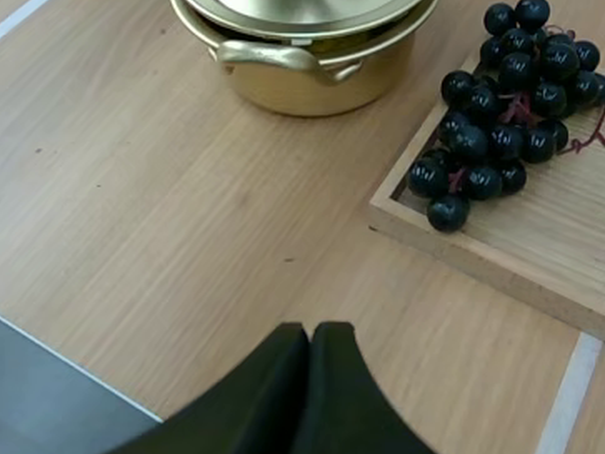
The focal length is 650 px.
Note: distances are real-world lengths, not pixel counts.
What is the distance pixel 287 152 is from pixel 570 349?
0.198m

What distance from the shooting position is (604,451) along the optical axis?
11.38 inches

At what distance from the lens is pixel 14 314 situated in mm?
363

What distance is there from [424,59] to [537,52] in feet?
0.294

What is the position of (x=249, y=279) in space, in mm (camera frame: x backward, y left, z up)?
(-357, 27, -28)

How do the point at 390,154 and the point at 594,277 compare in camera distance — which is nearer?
the point at 594,277

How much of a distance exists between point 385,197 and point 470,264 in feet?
0.188

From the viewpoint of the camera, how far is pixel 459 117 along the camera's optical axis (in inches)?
13.55

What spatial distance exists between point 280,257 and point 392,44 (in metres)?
0.132

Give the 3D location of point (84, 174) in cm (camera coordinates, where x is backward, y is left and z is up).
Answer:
(-40.7, 13.0, 3.3)

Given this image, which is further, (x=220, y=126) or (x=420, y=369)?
(x=220, y=126)

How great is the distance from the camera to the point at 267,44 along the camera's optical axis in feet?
1.063

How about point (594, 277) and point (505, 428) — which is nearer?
point (505, 428)

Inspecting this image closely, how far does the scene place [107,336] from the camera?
1.148ft

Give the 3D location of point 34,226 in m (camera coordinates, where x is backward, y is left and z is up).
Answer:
(-0.391, 0.151, 0.002)

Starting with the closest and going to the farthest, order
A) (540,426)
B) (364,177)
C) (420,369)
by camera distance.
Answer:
(540,426) → (420,369) → (364,177)

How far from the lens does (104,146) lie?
417 millimetres

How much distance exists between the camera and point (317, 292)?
0.348m

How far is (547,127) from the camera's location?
1.134 ft

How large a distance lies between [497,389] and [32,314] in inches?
9.52

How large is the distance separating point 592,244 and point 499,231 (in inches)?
2.00

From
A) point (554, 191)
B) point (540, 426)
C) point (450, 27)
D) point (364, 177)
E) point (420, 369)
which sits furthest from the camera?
point (450, 27)

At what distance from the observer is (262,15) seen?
1.165 feet
